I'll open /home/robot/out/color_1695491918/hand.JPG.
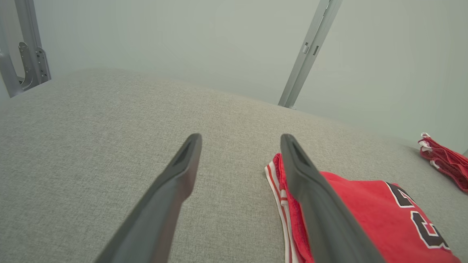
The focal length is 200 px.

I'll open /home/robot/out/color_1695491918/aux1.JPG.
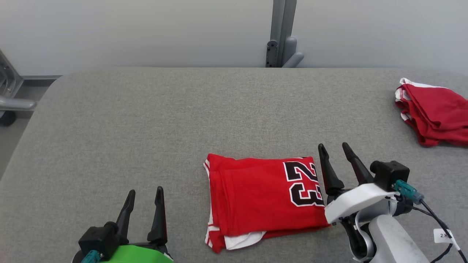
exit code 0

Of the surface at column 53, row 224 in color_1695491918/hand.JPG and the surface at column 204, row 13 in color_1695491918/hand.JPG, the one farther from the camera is the surface at column 204, row 13 in color_1695491918/hand.JPG.
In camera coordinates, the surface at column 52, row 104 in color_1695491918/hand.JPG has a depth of 11.1 inches.
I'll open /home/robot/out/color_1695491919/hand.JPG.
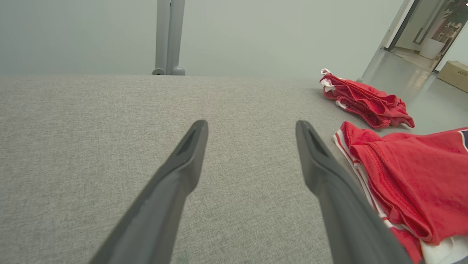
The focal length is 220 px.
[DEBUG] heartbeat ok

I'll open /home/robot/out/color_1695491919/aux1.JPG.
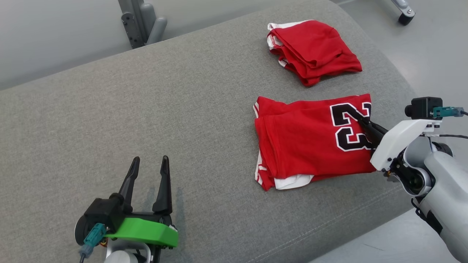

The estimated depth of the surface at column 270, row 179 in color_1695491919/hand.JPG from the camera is 9.0 inches.
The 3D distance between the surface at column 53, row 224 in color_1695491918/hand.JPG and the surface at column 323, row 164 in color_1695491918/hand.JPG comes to 13.4 inches.
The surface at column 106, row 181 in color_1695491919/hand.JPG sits 7.2 inches from the camera.
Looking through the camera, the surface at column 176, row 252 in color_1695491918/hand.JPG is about 6.9 inches away.
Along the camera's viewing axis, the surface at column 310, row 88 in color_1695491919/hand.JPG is 17.5 inches out.
